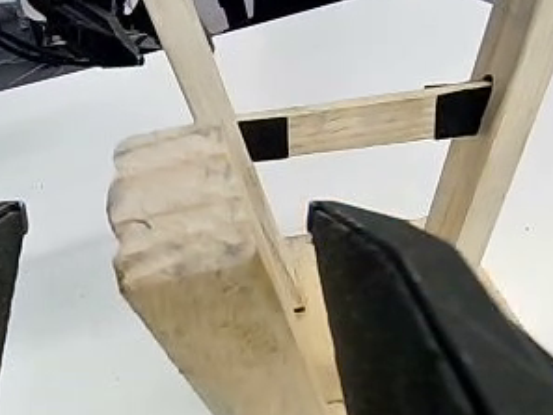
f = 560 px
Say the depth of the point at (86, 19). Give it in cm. 36.0cm
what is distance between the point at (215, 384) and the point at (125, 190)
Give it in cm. 4.1cm
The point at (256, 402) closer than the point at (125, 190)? no
